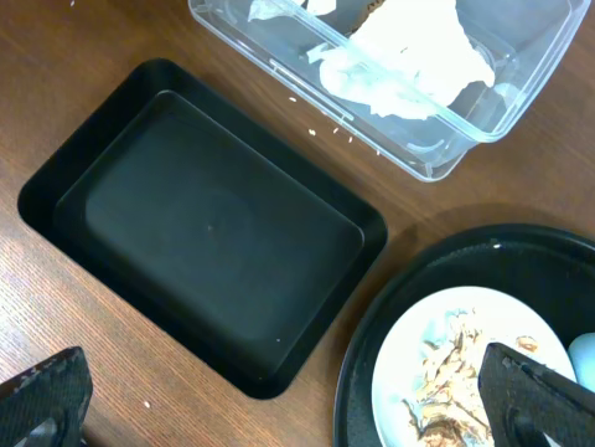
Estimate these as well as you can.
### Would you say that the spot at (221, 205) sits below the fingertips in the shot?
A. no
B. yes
A. no

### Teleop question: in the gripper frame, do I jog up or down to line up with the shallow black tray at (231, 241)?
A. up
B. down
B. down

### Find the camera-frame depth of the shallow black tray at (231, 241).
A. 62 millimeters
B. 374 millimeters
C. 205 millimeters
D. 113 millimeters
B. 374 millimeters

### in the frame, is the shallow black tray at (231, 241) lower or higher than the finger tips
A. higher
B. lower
A. higher

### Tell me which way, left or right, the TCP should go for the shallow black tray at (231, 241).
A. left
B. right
A. left

